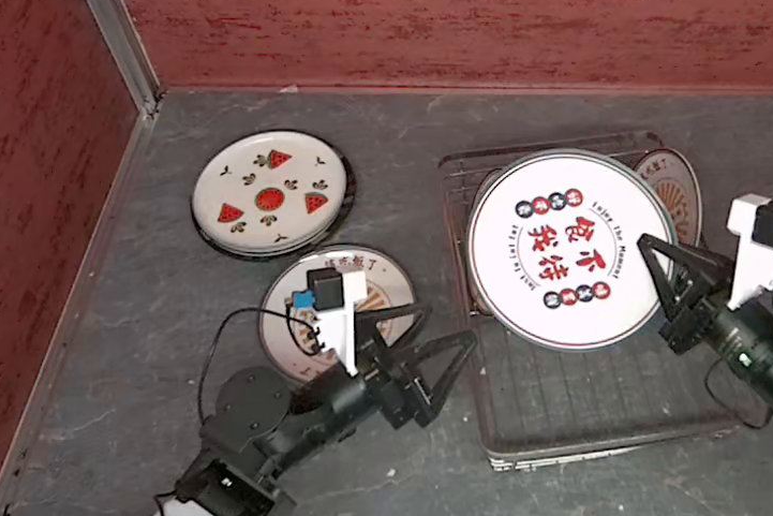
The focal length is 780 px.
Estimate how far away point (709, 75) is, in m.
1.27
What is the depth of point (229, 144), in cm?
111.7
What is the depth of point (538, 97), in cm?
125.6
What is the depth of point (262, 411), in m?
0.60
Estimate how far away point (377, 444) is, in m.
0.89
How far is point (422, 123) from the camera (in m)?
1.22
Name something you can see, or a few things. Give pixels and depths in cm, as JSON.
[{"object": "strawberry pattern white plate", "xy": [262, 191], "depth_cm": 108.3}]
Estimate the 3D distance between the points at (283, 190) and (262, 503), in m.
0.52
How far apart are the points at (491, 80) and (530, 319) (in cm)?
59.1
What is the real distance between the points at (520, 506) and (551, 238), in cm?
31.4
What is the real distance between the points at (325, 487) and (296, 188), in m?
0.41
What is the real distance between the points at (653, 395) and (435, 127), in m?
0.52
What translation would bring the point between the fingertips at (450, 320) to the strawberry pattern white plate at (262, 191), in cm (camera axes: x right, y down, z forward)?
-27.9, -11.2, 34.3
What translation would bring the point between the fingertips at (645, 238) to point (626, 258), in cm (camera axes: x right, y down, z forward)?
-1.7, 1.9, 0.8
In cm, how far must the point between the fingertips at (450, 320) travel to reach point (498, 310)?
5.1
